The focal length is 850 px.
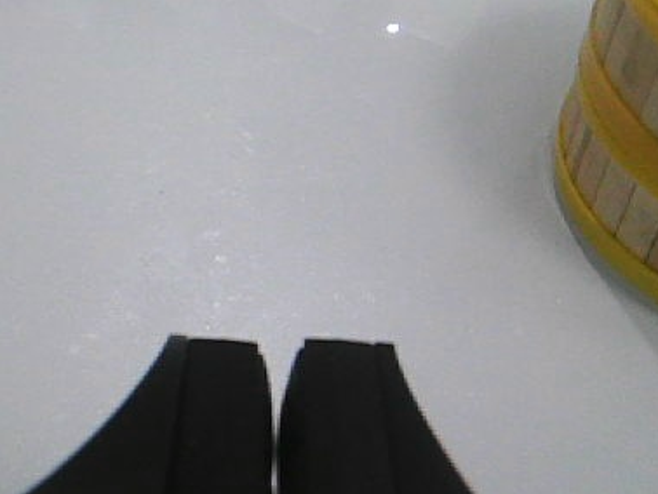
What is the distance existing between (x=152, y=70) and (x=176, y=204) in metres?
0.112

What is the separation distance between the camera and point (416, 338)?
38.2 centimetres

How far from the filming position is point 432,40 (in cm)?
52.2

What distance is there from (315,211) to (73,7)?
0.236 meters

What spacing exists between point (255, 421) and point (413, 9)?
48.2 cm

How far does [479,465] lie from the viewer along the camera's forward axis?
346 millimetres

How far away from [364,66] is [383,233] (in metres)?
0.131

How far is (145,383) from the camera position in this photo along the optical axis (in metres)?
0.100

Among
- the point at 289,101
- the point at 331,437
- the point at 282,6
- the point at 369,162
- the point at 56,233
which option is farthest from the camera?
the point at 282,6

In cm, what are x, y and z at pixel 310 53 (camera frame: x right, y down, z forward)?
(-1.1, -11.8, 51.2)

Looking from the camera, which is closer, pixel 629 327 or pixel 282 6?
pixel 629 327

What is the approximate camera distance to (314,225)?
423 mm

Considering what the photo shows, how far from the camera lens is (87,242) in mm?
411

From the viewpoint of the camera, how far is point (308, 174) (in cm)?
44.5

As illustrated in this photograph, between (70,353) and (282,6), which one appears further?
(282,6)

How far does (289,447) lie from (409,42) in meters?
0.450

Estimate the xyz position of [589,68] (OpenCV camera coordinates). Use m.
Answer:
(0.119, -0.082, 0.399)

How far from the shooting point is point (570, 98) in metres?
0.440

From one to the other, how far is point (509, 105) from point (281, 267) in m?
0.172

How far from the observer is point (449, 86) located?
1.621 feet

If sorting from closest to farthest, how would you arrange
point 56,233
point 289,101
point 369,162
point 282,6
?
point 56,233, point 369,162, point 289,101, point 282,6

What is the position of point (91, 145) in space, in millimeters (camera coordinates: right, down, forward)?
(-129, -55, 455)
